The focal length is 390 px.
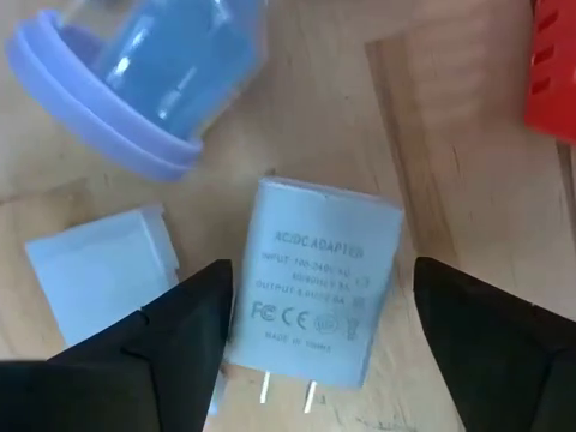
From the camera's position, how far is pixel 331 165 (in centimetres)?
11.1

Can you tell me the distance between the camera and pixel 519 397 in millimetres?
64

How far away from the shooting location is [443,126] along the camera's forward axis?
0.106 meters

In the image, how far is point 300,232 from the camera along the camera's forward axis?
0.093 meters

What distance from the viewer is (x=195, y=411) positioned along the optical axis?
0.078 metres

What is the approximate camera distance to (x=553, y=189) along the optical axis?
107mm

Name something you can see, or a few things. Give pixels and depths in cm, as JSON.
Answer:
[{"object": "lavender lid", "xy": [103, 114], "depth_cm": 7.4}, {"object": "white adapter", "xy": [318, 285], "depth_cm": 9.5}, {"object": "flat white block", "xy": [109, 282], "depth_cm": 10.5}]

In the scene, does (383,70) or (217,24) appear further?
(383,70)

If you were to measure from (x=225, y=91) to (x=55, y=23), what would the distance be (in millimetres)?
35

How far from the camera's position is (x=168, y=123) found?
0.082 metres

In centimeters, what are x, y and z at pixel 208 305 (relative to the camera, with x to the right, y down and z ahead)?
(-1.7, 1.9, 8.5)

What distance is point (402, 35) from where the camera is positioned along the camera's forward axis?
103mm

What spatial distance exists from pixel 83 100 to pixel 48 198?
0.059m

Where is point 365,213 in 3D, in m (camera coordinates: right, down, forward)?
(0.018, -0.001, 0.091)

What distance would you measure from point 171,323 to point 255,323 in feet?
0.099

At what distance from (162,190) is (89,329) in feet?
0.143

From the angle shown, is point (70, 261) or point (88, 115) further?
point (70, 261)

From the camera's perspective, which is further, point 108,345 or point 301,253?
point 301,253
